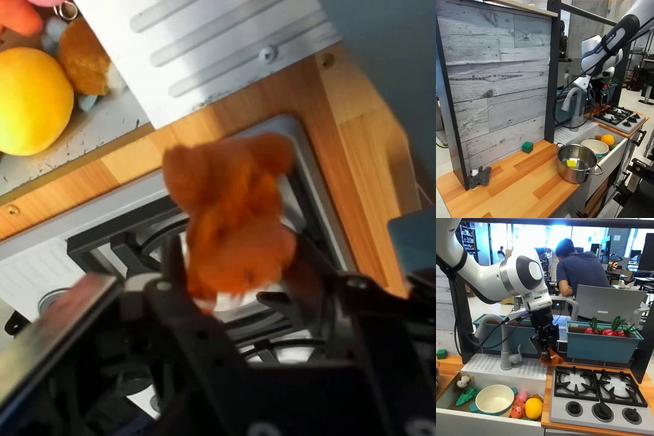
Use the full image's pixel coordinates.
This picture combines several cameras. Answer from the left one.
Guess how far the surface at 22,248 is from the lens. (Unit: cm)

Around 25.8 cm.

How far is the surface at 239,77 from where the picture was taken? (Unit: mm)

Around 208 mm.

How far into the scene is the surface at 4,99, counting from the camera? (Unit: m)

Around 0.234 m.

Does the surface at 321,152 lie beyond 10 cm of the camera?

Yep.

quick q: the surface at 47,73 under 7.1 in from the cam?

Nope.

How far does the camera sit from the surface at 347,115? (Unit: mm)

Around 226 mm.

